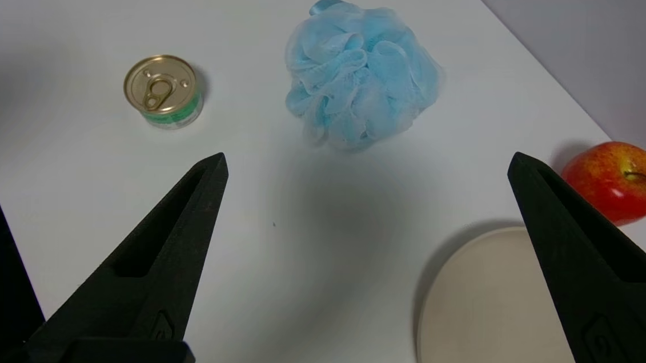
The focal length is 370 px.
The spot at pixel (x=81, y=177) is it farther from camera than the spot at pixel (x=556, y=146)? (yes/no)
No.
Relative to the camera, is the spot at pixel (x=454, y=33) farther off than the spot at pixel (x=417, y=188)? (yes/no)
Yes.
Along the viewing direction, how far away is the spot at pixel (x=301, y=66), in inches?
Close to 12.6 inches.
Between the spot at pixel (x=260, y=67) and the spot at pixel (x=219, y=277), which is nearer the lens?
The closer one is the spot at pixel (x=219, y=277).
